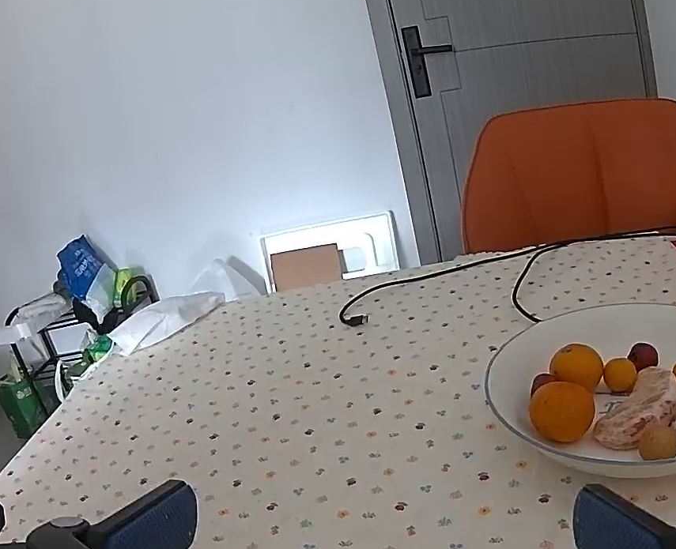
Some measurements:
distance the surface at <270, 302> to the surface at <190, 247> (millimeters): 1455
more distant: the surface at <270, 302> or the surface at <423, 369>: surface at <270, 302>
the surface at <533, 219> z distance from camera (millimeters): 890
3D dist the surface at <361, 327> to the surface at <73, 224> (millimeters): 1909
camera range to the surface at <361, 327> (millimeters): 626
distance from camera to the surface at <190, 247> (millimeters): 2147
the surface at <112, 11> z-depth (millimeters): 1889
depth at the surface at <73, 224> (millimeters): 2181
